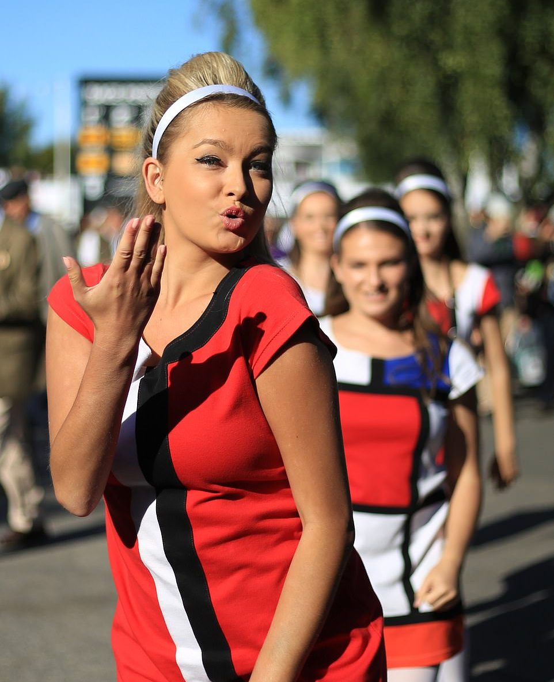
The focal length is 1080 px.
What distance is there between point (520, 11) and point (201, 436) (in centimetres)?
1501

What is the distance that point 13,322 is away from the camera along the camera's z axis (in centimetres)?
710

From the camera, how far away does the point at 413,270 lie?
353 cm

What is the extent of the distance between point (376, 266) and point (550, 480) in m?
5.67

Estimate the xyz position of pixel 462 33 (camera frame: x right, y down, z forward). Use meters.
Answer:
(2.57, -4.26, 14.90)

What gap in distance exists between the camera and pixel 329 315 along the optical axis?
3.66 meters

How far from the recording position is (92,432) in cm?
171

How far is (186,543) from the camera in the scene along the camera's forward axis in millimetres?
1812

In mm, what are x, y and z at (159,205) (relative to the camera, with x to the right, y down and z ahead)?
(-223, -258, 2051)

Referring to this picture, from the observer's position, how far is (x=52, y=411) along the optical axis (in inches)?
74.3

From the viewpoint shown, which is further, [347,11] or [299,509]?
[347,11]

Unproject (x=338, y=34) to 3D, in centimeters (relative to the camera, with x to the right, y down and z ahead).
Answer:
(96, -478, 1677)

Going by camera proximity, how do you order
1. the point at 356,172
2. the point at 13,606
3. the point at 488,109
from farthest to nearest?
the point at 356,172, the point at 488,109, the point at 13,606

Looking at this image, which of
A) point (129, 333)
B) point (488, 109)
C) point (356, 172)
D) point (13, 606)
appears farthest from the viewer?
point (356, 172)

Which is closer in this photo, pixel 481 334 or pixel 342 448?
pixel 342 448

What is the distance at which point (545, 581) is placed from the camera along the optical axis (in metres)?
5.98

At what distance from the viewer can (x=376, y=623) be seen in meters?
1.96

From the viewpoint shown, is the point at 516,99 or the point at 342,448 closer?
the point at 342,448

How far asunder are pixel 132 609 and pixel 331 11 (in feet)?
51.3

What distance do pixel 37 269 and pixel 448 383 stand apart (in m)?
4.68

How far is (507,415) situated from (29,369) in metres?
3.61

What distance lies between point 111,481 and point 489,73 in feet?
46.9

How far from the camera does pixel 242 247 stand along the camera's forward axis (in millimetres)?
1871
